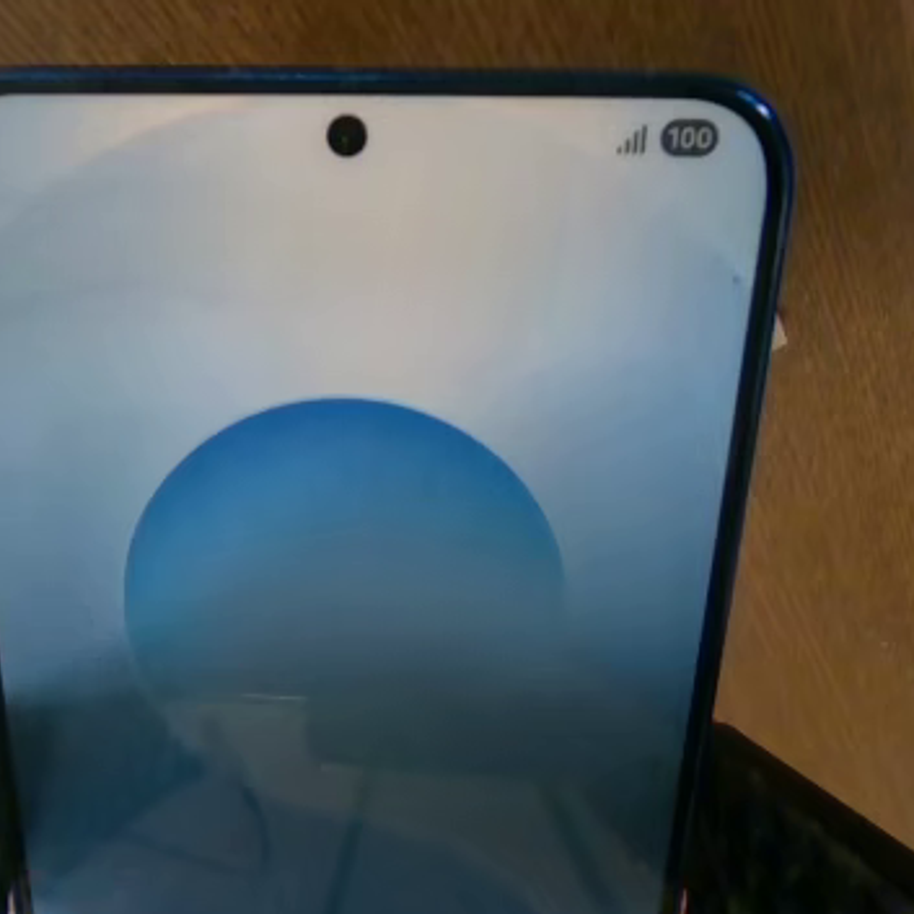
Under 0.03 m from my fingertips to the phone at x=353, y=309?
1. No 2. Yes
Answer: 1.
